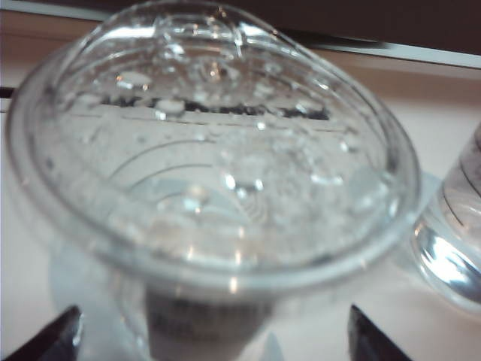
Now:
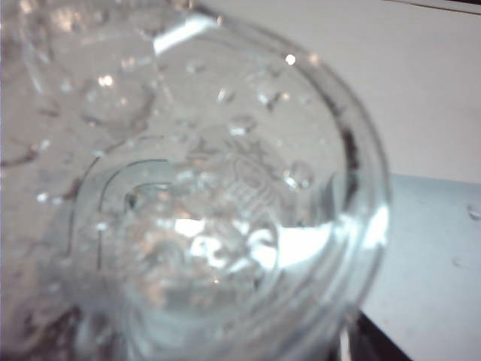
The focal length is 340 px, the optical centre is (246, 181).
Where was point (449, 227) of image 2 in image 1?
out of view
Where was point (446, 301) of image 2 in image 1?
out of view
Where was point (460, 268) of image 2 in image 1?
out of view
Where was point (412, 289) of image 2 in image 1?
out of view
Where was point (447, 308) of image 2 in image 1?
out of view
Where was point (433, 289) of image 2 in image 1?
out of view
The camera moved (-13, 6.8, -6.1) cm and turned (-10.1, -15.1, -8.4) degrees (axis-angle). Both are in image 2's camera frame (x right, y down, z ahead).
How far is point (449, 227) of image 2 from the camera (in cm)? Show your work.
Same point in image 1: out of view, so can't triangulate
Depth ≈ 16.3 cm
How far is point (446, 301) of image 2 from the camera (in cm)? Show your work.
Same point in image 1: out of view, so can't triangulate
Depth ≈ 14.4 cm
